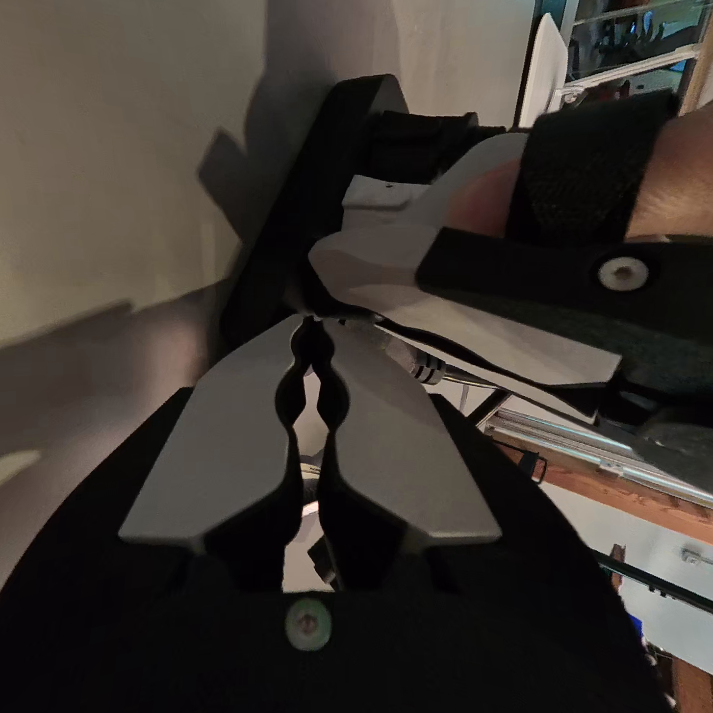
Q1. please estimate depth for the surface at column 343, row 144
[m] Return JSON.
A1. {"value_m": 0.14}

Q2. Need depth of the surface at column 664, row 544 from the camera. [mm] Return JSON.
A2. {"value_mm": 4259}

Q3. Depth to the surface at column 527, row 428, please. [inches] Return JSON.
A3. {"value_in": 166}

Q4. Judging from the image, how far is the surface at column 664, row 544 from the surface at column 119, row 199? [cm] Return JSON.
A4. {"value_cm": 545}

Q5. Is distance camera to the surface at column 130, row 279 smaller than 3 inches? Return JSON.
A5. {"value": false}

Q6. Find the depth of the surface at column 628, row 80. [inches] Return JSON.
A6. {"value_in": 152}

